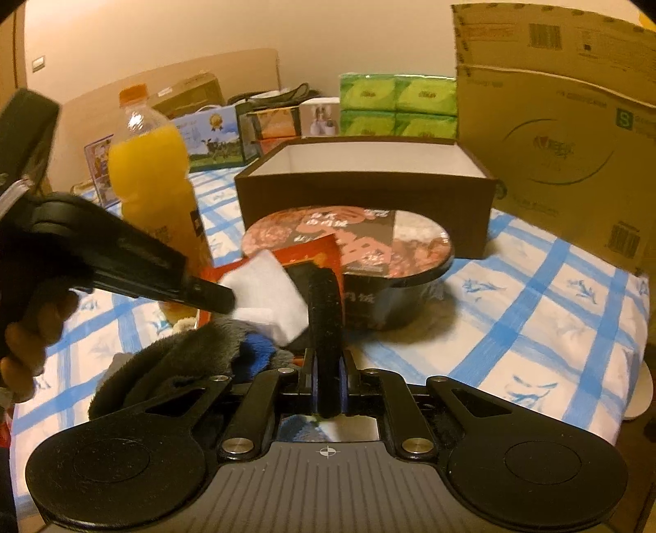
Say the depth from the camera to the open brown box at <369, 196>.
36.5 cm
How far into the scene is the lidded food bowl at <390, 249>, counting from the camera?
26.8 cm
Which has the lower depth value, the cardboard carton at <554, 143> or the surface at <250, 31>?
the cardboard carton at <554, 143>
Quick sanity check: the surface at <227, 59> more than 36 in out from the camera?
yep
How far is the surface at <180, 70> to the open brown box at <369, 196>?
169.0 cm
